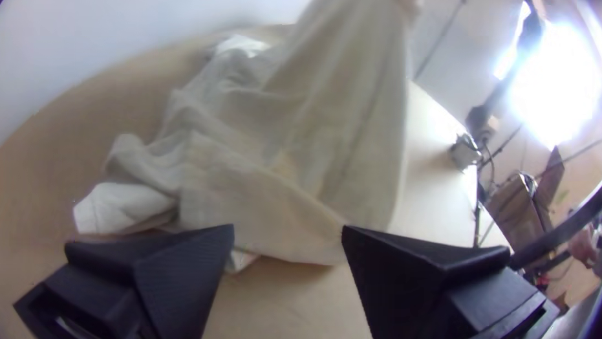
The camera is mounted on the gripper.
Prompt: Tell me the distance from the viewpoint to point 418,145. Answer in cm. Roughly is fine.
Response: 43

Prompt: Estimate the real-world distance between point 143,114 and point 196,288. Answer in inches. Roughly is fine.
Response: 12

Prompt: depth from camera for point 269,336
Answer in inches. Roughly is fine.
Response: 6

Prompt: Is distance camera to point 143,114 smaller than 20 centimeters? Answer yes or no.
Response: No.

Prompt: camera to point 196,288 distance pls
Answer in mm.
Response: 66

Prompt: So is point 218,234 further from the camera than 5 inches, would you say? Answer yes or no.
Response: No.

